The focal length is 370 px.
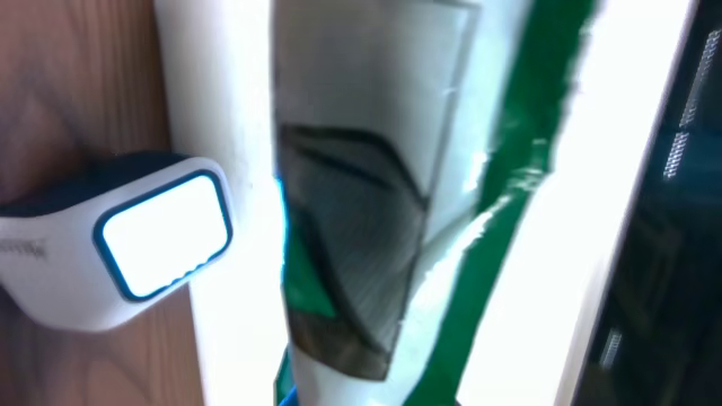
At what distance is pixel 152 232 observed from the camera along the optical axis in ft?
0.747

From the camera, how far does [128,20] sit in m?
0.269

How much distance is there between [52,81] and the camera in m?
0.229

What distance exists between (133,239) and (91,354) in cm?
13.6

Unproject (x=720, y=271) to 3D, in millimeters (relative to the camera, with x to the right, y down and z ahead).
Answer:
(241, 46, 242)

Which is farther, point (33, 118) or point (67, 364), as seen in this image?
point (67, 364)

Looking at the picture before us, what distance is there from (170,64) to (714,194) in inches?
15.82

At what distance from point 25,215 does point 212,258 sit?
0.363 feet

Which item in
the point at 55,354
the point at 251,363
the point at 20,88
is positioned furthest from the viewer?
the point at 251,363

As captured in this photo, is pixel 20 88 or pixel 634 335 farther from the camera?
pixel 634 335

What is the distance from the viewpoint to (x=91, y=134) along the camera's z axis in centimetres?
25.7

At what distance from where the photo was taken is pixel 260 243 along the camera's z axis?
0.319m

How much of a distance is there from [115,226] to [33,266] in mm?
48

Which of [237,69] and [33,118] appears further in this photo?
[237,69]

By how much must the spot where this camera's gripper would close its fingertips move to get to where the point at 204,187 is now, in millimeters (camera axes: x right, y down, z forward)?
(-106, -44, 158)

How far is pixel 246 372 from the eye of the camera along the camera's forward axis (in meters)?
0.378

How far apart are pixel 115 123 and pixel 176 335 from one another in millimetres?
217

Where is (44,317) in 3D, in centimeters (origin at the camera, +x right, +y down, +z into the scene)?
(-19.3, 7.1, 22.3)

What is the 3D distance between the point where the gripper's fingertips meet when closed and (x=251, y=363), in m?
0.323

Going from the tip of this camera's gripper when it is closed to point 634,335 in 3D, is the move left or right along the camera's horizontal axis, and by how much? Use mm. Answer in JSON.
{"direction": "right", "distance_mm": 206}

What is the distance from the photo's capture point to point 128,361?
1.039ft

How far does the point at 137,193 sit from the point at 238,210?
3.97 inches

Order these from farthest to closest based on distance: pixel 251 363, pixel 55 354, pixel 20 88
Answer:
pixel 251 363 > pixel 55 354 > pixel 20 88

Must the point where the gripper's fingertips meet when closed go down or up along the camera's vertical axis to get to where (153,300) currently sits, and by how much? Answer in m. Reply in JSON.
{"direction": "down", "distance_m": 0.031}

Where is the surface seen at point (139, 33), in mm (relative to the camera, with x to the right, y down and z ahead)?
(-168, -130, 279)

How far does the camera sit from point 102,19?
25.2 cm

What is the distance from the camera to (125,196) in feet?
0.698
